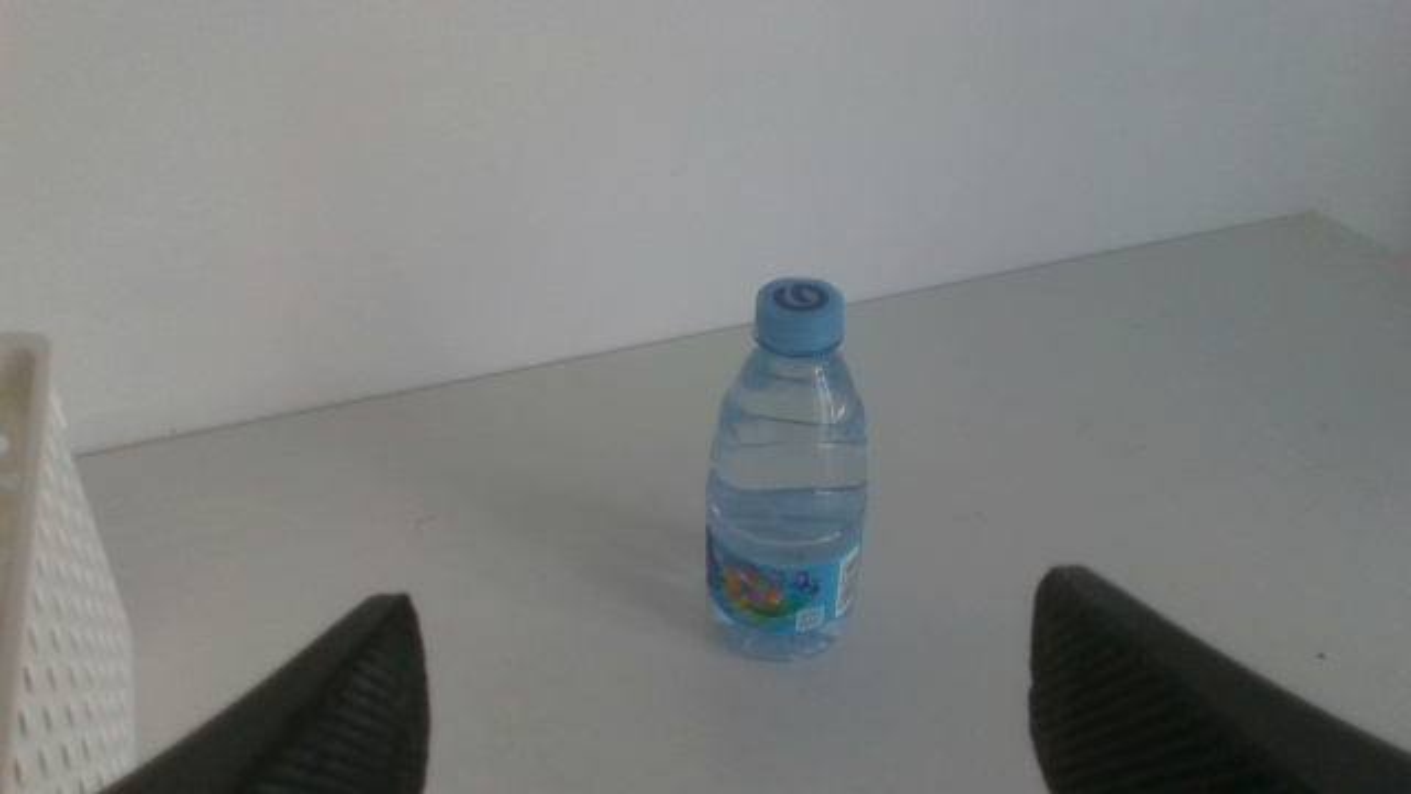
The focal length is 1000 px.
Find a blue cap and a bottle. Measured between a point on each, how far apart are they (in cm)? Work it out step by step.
Blue cap: at (796, 301), depth ≈ 33.7 cm
Bottle: at (785, 488), depth ≈ 35.4 cm
Offset across the image ≈ 6.5 cm
Depth offset = 35.4 - 33.7 = 1.7 cm
Total distance = √(offset across the image² + depth offset²) = √(6.5² + 1.7²) = 6.7 cm
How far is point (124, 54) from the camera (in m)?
0.433
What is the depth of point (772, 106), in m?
0.563
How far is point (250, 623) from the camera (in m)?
0.425
